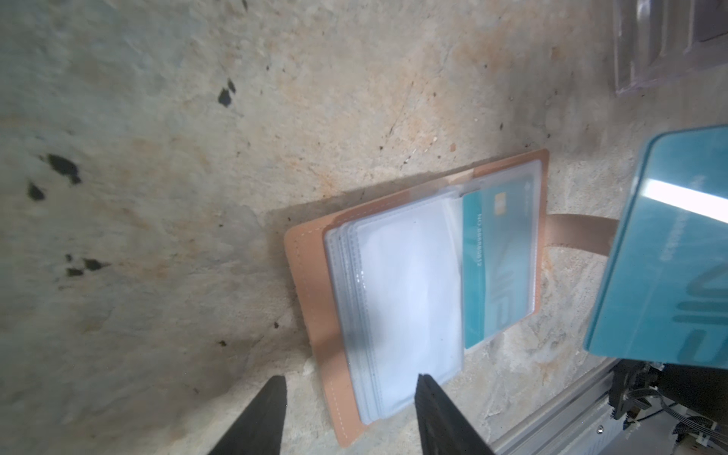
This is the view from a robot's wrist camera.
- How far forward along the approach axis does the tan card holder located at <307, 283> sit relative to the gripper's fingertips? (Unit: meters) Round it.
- 0.03 m ahead.
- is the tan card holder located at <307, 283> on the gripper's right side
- no
